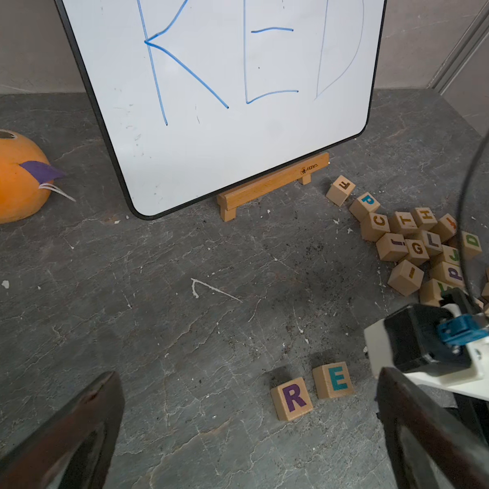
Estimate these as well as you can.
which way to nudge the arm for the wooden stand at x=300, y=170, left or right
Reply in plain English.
Hmm, right.
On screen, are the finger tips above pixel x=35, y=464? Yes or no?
Yes.
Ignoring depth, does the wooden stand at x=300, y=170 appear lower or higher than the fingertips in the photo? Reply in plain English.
The wooden stand at x=300, y=170 is higher in the photo.
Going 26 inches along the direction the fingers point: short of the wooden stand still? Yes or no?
No
